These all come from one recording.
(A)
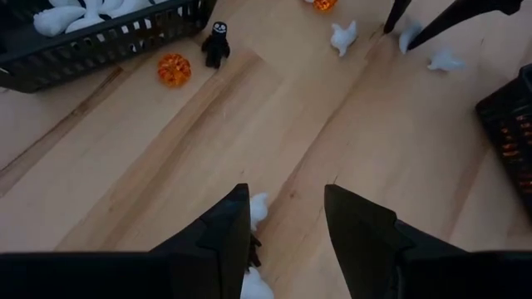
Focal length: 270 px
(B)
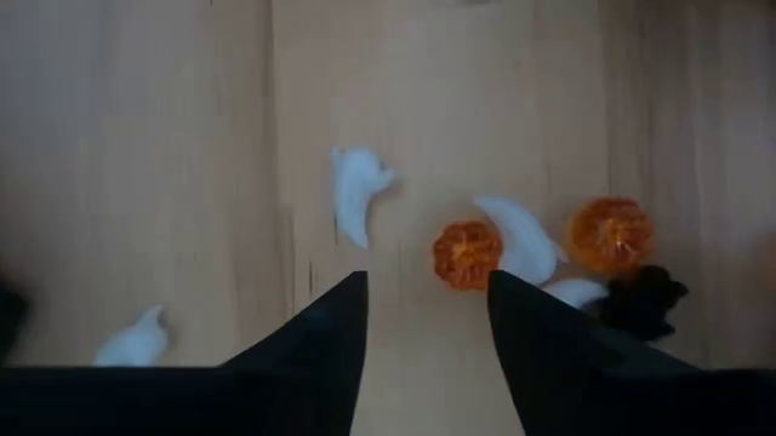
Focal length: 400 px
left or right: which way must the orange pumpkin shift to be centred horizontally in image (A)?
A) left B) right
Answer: B)
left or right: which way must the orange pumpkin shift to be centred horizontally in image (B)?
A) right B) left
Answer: B)
